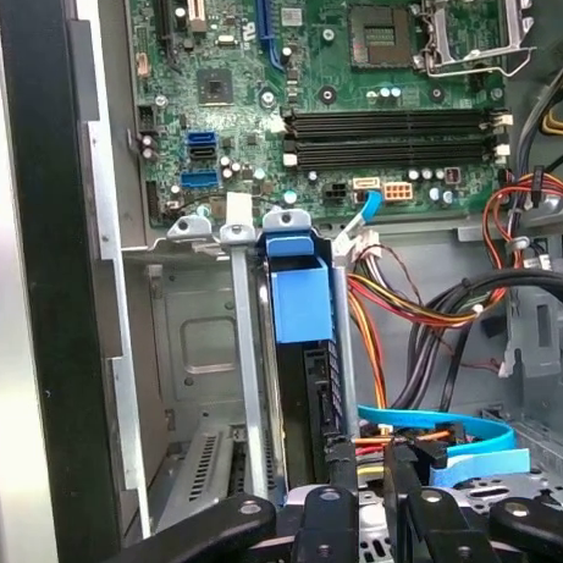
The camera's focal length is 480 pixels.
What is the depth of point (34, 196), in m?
0.15
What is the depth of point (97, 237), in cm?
15.6
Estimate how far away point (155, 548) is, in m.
0.09
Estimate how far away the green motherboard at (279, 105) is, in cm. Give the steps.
Real size ≈ 24.5 cm
Endpoints: (137, 107), (502, 102)
Size in the image = sqrt((502 - 137)^2 + (107 - 102)^2) = 365 px
Distance = focal length * real size / size in the image = 480 * 24.5 / 365 = 32.2 cm
